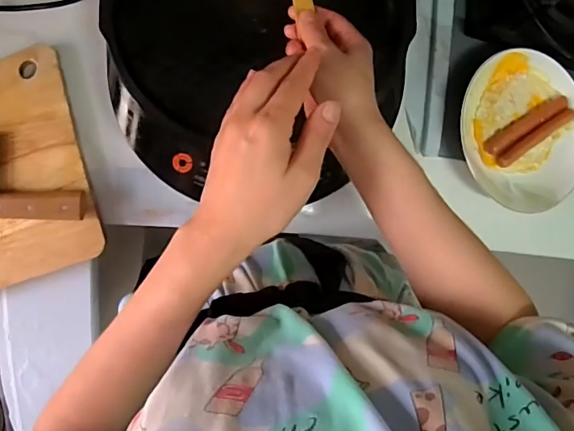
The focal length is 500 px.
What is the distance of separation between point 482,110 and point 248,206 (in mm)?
375

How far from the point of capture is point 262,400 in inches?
9.96

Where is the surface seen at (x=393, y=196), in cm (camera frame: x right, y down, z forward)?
(8.3, -1.6, 38.4)

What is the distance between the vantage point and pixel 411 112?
0.578 meters

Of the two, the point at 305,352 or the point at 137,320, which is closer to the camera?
the point at 305,352

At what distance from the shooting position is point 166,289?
13.30 inches

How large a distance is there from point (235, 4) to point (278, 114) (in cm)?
20.9

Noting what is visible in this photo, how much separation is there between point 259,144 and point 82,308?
35.2cm

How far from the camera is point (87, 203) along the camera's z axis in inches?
20.03

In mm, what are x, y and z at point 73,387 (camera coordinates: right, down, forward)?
(-159, 124, 328)

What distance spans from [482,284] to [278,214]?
6.52 inches

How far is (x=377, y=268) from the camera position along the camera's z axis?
0.478 meters

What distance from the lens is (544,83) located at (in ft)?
1.874

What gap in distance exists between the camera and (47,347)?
0.550 metres

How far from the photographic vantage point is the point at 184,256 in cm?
34.1

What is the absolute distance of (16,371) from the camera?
0.549m

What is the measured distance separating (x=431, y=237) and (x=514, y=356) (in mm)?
111

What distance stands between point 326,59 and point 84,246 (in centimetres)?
32.8

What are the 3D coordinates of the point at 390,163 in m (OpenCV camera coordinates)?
(0.081, -0.042, 0.383)
